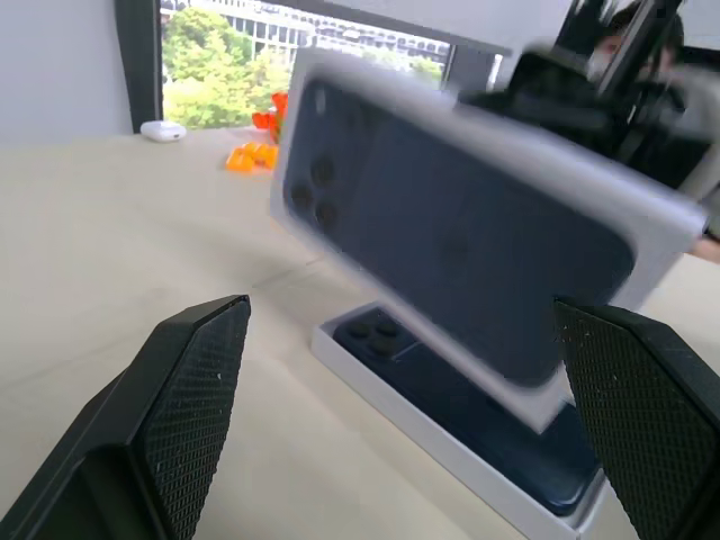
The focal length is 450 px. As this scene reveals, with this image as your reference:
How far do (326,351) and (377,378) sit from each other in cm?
3.9

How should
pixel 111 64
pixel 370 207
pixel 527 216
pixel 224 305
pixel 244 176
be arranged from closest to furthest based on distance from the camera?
pixel 224 305 < pixel 527 216 < pixel 370 207 < pixel 244 176 < pixel 111 64

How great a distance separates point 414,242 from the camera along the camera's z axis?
0.19 m

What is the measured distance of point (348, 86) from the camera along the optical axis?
18.9 centimetres

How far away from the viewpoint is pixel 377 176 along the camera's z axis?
0.637ft

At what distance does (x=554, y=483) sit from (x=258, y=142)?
0.57 metres

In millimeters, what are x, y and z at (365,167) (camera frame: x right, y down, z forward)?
(1, -48, 197)

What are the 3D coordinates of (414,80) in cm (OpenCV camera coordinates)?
(2.0, -7.8, 17.7)

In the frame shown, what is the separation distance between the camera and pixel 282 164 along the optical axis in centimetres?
23.2

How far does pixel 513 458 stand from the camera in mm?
213

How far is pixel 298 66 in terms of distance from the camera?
20.4cm

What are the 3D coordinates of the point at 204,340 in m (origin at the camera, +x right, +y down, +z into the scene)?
(-0.028, 0.011, 0.076)

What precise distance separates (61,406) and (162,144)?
0.43 metres

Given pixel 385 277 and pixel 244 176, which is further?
pixel 244 176

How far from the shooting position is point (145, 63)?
0.74 m

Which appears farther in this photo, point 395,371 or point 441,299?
point 395,371

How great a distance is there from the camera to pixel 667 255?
0.13 metres

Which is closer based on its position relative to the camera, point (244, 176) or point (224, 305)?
point (224, 305)

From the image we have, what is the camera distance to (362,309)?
0.30 metres

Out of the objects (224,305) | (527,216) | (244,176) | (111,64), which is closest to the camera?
(224,305)

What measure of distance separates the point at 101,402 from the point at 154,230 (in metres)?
0.33

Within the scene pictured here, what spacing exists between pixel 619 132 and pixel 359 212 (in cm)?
11.3

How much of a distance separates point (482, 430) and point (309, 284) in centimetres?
16.9
